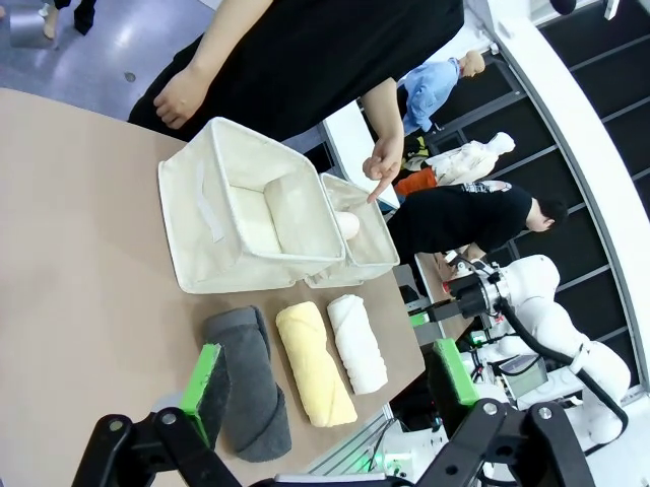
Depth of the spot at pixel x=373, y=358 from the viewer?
740 millimetres
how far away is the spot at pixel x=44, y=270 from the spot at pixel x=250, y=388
283 millimetres
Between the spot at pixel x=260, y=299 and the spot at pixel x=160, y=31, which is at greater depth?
The spot at pixel x=160, y=31
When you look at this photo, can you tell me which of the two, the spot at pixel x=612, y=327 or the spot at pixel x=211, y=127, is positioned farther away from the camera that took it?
The spot at pixel x=612, y=327
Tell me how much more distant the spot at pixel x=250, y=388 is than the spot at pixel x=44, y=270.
114 millimetres
